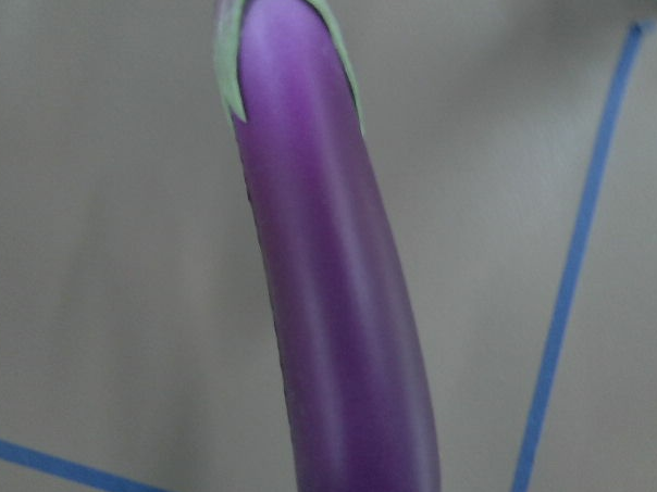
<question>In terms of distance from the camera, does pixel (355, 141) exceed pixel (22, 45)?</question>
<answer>no</answer>
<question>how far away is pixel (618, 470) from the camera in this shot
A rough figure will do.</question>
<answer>~0.28 m</answer>
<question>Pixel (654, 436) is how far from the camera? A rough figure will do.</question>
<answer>~0.29 m</answer>
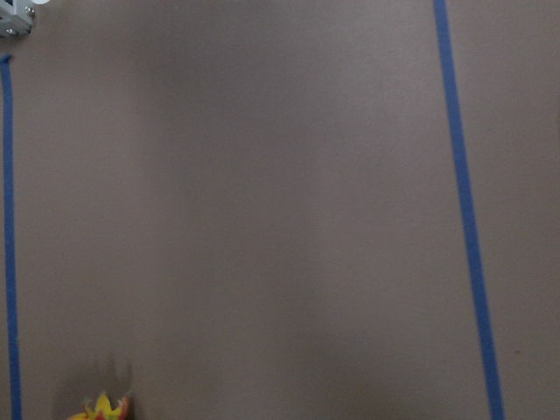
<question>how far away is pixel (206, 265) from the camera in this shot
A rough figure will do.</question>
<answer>~0.30 m</answer>
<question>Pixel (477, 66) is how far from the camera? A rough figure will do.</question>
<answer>~0.28 m</answer>
